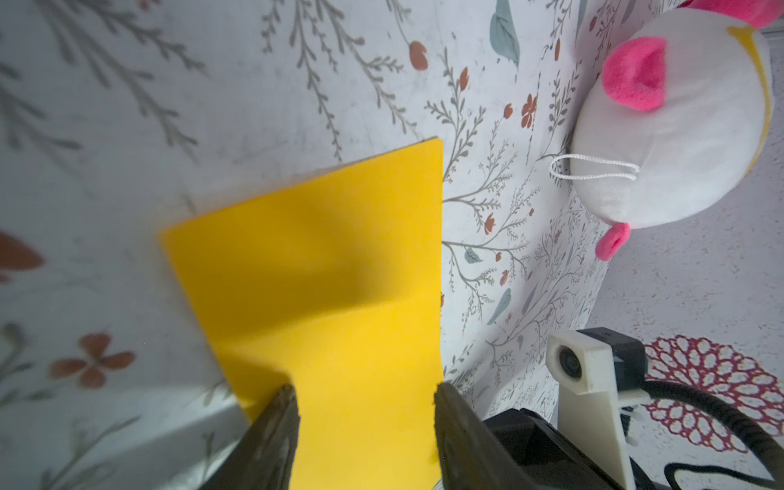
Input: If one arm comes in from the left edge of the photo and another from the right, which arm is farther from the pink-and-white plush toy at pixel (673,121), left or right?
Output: left
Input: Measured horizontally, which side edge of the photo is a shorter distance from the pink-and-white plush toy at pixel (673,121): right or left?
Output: right
